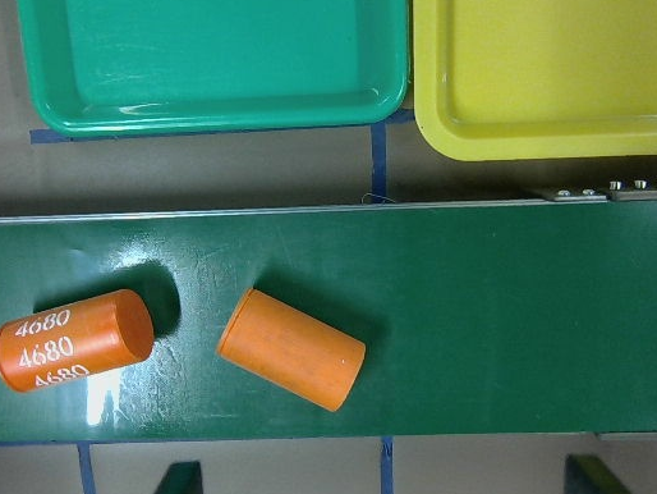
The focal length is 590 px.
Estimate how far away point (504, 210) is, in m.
0.358
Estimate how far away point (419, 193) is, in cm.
42.5
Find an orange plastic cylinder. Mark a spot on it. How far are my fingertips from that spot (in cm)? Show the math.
Where the fingertips would meet: at (379, 471), depth ≈ 16.0 cm
Orange plastic cylinder: at (96, 334), depth ≈ 35.2 cm
Ahead = object depth - fingertip depth = 35.2 - 16.0 = 19.2 cm
Right of the fingertips ≈ -15.3 cm
Down from the fingertips ≈ -1.2 cm
Distance = √(ahead² + right² + down²) = √(19.2² + (-15.3)² + (-1.2)²) = 24.6 cm
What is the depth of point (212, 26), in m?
0.404
